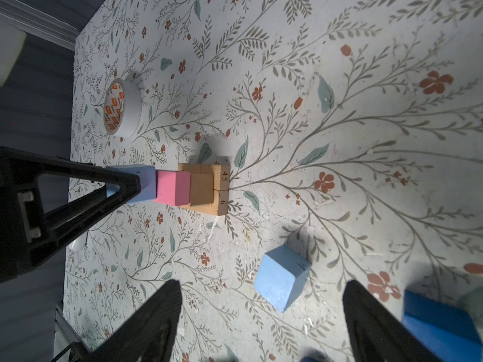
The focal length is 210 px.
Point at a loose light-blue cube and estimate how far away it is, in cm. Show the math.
Pixel: (281, 282)
Endpoints: (264, 297), (298, 253)
Span in pixels = √((298 − 264)² + (297 − 253)²) = 56 px
Physical span ≈ 4.1 cm
Distance from the camera = focal length × physical span / span in pixels = 210 × 4.1 / 56 = 15.4 cm
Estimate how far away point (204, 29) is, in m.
0.259
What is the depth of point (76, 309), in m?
0.485
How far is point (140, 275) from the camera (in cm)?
32.3
